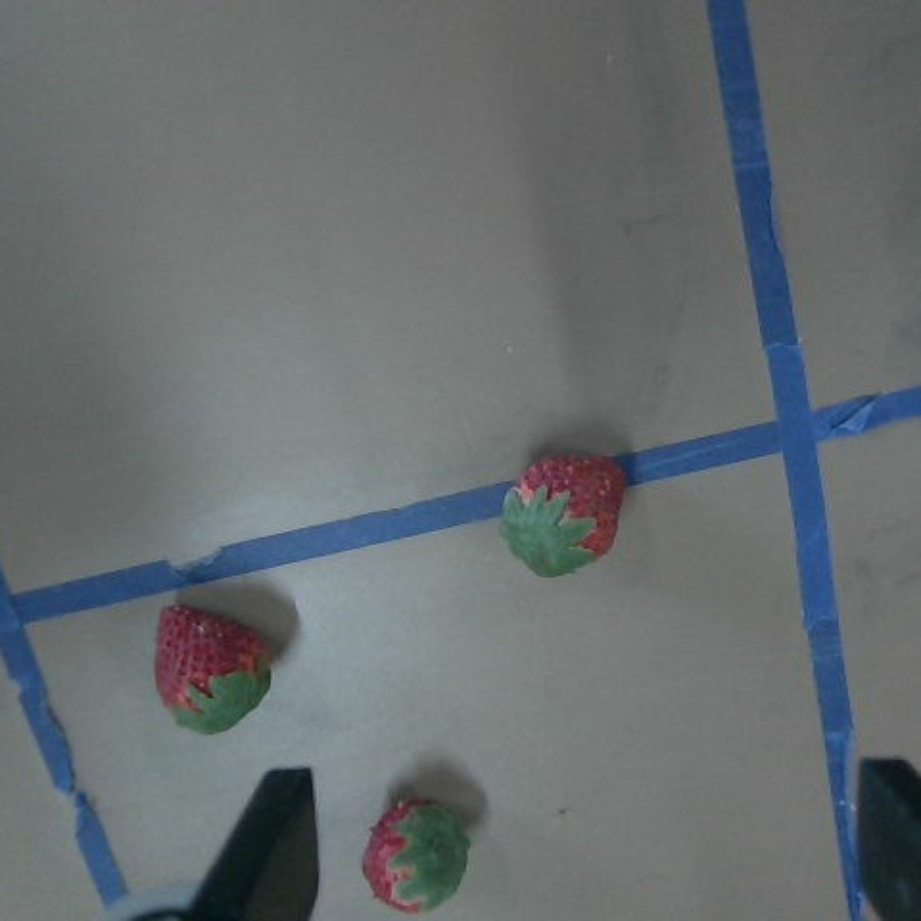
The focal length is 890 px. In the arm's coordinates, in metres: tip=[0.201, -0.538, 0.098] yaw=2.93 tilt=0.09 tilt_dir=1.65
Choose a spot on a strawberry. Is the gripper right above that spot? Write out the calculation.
Strawberry: at (213, 676)
Going straight down, the gripper lands at: (546, 584)
Error right in the image ≈ -0.093 m
Error up in the image ≈ -0.014 m
Image right, in the arm's axes = (cos(yaw), sin(yaw)) = (cos(2.93), sin(2.93)) = (-0.978, 0.210)
Image up, in the arm's axes = (-sin(yaw), cos(yaw)) = (-0.210, -0.978)
Move = error right × image right + error up × image up = -0.093 × (-0.978, 0.210) + (-0.014) × (-0.210, -0.978) = (0.094, -0.006) m
Target = tip + move = (0.201, -0.538) + (0.094, -0.006) = (0.295, -0.544) m
Distance to move = √(0.094² + (-0.006)²) = 0.094 m
Lined up (within 0.02 m)? 0.094 ≥ 0.02, so no
